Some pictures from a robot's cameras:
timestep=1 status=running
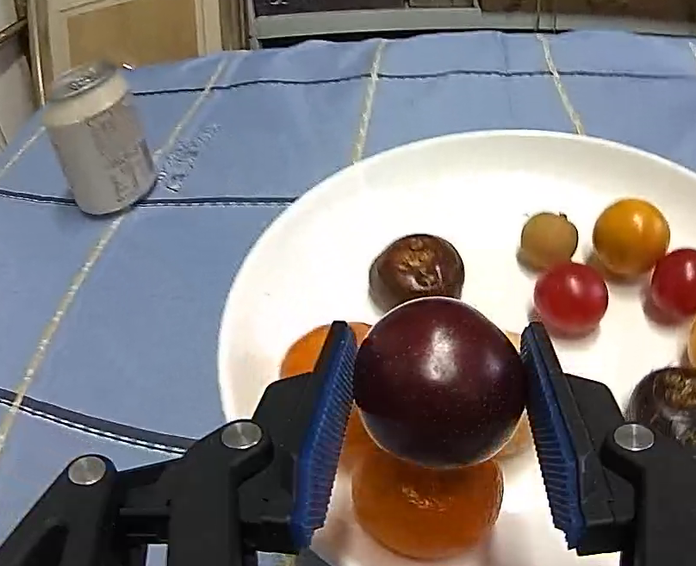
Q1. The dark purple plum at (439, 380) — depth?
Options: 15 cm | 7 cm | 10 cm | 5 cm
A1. 10 cm

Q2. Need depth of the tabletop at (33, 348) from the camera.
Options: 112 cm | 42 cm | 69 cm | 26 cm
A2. 26 cm

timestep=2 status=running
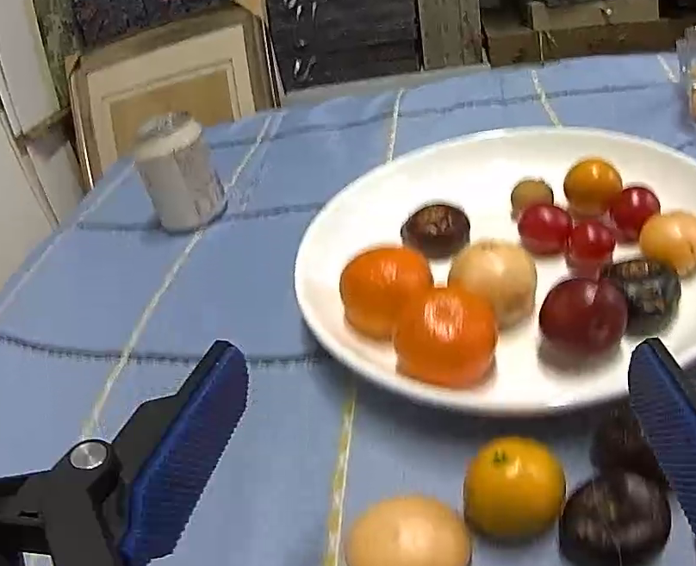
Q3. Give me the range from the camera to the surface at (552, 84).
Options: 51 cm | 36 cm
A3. 51 cm

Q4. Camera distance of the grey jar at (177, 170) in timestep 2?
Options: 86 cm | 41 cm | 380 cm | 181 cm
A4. 41 cm

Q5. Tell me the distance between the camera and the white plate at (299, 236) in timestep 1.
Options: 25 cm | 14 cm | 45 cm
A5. 25 cm

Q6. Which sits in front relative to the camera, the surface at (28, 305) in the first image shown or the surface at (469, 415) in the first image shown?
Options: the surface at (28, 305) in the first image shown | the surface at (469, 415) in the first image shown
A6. the surface at (469, 415) in the first image shown

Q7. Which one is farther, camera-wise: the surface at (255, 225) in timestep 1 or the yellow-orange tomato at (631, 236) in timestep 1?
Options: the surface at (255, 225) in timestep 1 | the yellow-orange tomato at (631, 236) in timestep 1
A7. the surface at (255, 225) in timestep 1

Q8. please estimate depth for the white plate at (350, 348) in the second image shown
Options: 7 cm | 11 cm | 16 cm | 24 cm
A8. 24 cm

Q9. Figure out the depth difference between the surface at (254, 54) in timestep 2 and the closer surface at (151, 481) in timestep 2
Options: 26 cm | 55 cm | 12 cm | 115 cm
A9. 115 cm

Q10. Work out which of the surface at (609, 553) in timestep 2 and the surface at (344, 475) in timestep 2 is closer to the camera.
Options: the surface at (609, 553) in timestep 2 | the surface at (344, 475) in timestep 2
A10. the surface at (609, 553) in timestep 2

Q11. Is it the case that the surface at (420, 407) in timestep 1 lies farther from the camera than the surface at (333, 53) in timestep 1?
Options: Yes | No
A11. No

